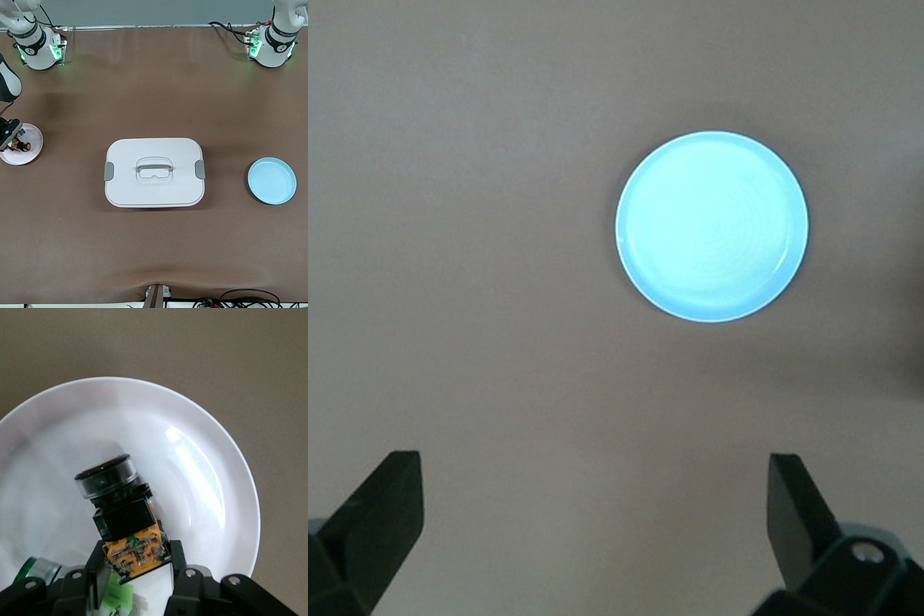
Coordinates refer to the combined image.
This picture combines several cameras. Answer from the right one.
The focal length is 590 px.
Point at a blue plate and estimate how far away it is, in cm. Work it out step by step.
Location: (713, 224)
Edges: (614, 226), (807, 226)
Size in pixels = 807 - 614 = 193 px
True size ~ 18.7 cm
Depth = focal length * true size / size in pixels = 590 * 18.7 / 193 = 57.2 cm
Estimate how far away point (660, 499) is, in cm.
63.1
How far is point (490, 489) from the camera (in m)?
0.64
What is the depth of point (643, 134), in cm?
58.2
